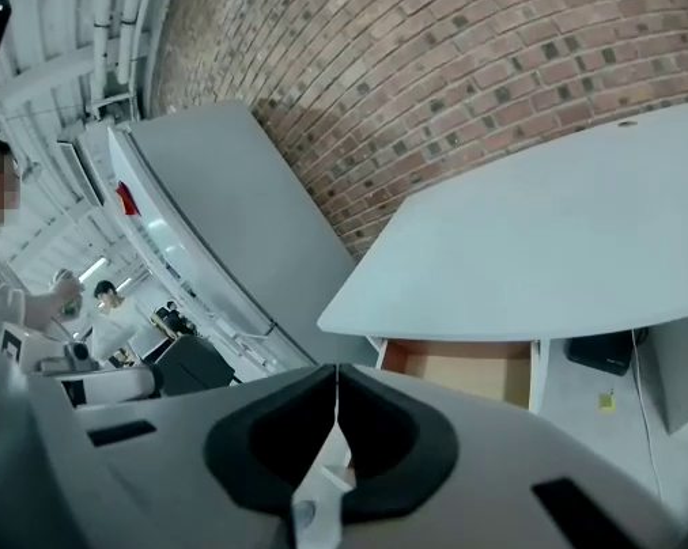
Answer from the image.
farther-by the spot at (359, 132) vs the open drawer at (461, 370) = 370 millimetres
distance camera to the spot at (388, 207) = 893 millimetres
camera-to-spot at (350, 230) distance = 1081 millimetres
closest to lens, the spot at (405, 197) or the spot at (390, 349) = the spot at (390, 349)
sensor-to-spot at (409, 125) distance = 650 millimetres
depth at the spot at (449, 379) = 393 millimetres
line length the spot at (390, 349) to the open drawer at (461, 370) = 161 millimetres
